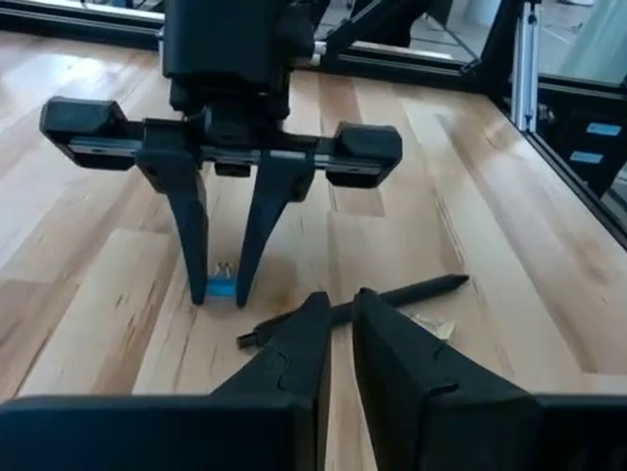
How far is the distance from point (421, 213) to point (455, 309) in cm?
9.4

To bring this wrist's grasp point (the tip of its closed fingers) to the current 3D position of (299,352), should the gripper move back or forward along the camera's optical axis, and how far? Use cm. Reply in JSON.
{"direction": "back", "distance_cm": 3.9}

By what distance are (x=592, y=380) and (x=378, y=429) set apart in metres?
0.192

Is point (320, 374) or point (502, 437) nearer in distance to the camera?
point (502, 437)

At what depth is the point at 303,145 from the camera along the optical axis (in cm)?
22.9

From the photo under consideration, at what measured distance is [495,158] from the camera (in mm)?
414

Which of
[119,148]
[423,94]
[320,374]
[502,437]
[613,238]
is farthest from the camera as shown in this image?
[423,94]

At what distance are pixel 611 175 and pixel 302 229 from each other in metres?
0.572

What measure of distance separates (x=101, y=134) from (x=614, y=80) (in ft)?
2.254

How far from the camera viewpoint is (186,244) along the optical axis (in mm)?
214

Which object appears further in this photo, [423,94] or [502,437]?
[423,94]

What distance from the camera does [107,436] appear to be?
0.035m

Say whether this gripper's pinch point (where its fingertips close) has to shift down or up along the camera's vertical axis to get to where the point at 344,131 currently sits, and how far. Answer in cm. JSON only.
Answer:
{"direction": "up", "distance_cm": 7.5}

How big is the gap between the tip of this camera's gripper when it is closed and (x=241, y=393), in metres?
0.056

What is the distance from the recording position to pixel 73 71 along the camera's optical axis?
439 millimetres

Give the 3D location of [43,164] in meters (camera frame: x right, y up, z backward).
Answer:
(-0.195, 0.052, -0.302)

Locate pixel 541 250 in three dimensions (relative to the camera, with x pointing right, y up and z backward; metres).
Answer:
(0.162, -0.011, -0.302)

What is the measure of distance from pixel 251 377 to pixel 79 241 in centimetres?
22.4

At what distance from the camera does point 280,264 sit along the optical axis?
254 mm

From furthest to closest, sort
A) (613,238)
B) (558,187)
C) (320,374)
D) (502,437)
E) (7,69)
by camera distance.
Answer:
(7,69)
(558,187)
(613,238)
(320,374)
(502,437)

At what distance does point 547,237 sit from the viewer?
1.040 feet

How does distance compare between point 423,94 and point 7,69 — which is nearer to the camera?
point 7,69

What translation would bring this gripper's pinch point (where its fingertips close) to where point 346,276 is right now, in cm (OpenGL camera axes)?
(1.1, -0.4, -14.4)

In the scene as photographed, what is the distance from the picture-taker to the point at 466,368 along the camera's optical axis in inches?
2.62

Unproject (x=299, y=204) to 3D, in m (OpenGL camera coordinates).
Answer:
(-0.010, 0.022, -0.306)

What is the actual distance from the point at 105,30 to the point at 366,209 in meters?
0.426

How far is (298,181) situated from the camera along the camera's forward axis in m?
0.223
